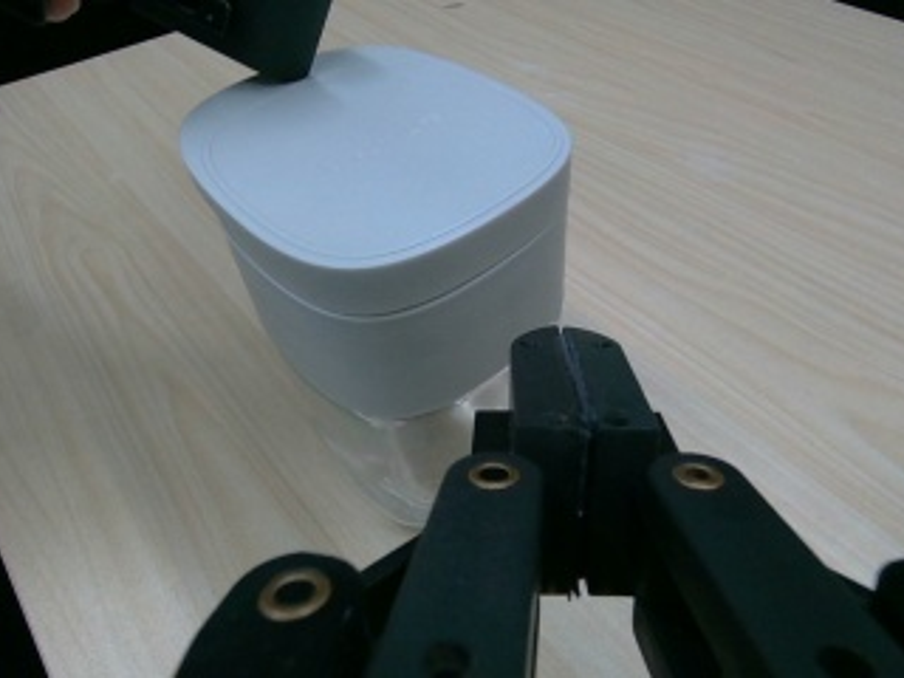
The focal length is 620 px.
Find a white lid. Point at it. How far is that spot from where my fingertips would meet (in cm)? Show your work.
Where the fingertips would meet: pixel (556, 374), depth ≈ 11.2 cm
White lid: pixel (365, 165), depth ≈ 13.0 cm
Ahead = object depth - fingertip depth = 13.0 - 11.2 = 1.8 cm
Right of the fingertips ≈ -3.9 cm
Down from the fingertips ≈ -4.3 cm
Straight-line distance = sqrt(ahead^2 + right^2 + down^2) = sqrt(1.8^2 + (-3.9)^2 + (-4.3)^2) = 6.1 cm
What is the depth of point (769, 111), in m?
0.365
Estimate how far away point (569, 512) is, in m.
0.078
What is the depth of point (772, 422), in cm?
22.3
